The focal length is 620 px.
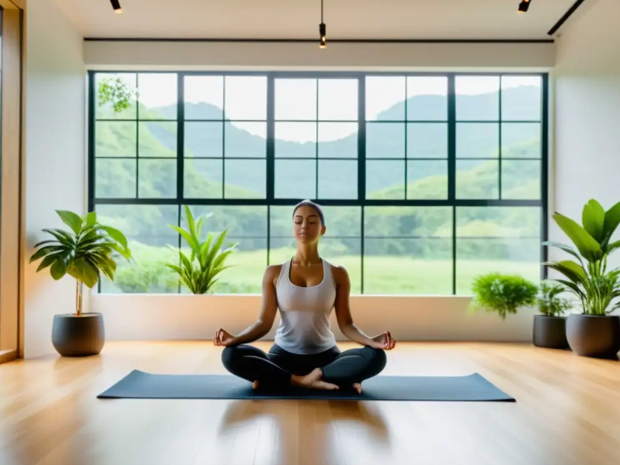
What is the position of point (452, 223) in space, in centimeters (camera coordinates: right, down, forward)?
(144, -9, 631)

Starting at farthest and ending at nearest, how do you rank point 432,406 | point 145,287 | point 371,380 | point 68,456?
point 145,287 → point 371,380 → point 432,406 → point 68,456

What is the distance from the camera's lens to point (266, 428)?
108 inches

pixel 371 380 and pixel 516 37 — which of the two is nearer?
pixel 371 380

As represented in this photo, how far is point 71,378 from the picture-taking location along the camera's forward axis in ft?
13.0

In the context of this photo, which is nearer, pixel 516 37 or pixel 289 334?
pixel 289 334

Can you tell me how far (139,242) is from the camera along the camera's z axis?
7.22 metres

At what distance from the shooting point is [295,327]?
3509mm

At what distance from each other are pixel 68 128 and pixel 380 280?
658 centimetres

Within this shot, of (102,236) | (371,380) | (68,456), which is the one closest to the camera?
(68,456)

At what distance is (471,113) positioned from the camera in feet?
19.9

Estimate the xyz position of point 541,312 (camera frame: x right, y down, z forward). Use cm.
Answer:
(211, 73, 569)

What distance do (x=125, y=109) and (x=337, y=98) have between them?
2287 millimetres

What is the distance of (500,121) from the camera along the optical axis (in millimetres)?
6366

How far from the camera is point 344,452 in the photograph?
2390 millimetres

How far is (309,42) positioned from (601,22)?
2.62 metres

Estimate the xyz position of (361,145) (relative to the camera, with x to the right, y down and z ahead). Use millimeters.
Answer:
(529, -881, 6356)

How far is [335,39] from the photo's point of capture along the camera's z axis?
6.13 meters

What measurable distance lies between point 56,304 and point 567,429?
4213 millimetres

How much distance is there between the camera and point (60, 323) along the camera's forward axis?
4.86 meters

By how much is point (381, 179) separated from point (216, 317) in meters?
2.27

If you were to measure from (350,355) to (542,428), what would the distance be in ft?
3.42

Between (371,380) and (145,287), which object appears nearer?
(371,380)
